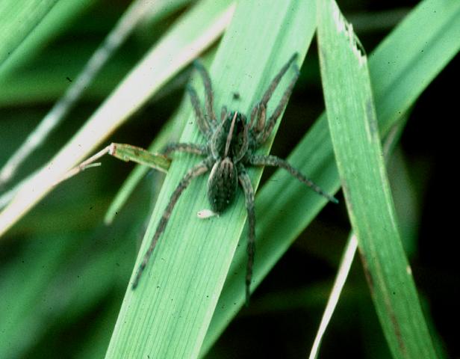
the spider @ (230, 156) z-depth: 7.9 cm
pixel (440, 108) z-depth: 9.2 cm
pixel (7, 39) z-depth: 6.5 cm
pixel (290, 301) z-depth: 9.1 cm
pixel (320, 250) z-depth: 9.1 cm
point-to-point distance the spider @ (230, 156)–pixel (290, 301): 2.5 cm
